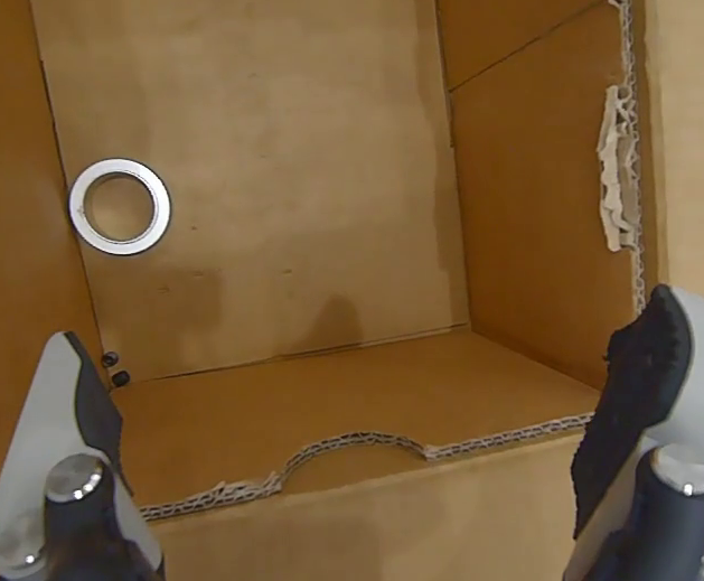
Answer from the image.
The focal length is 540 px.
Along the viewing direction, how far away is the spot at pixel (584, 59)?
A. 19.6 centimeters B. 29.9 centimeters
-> A.
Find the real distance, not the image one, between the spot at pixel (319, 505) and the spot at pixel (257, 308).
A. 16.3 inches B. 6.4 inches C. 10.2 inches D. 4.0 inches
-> B.
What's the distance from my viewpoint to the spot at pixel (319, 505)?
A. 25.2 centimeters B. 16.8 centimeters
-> B.
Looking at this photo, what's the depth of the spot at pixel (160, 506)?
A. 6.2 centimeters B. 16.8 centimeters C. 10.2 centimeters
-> B.
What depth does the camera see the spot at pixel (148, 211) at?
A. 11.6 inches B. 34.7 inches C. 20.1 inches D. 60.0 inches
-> A.
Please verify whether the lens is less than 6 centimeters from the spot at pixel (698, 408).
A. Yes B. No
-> B.
